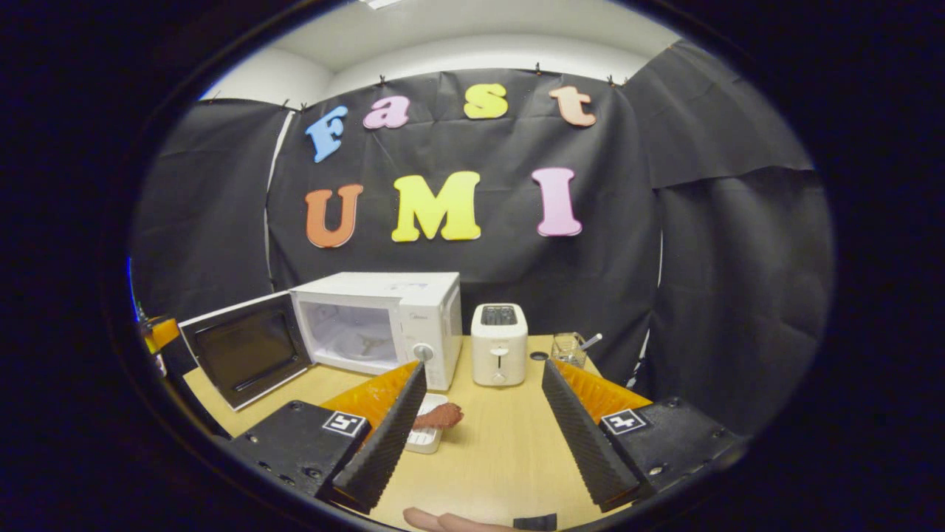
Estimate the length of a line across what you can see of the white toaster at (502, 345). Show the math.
Physical size ≈ 12.1 cm
Edge pixels: (471, 345), (527, 345)
Size in pixels = 527 - 471 = 56 px
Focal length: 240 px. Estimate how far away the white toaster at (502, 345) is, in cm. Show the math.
Depth = focal length * physical size / size in pixels = 240 * 12.1 / 56 = 51.9 cm
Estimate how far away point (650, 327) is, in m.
0.774
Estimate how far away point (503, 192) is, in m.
0.840
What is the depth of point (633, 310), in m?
0.799
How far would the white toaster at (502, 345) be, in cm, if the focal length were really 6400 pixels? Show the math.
Depth = focal length * physical size / size in pixels = 6400 * 12.1 / 56 = 1382.9 cm
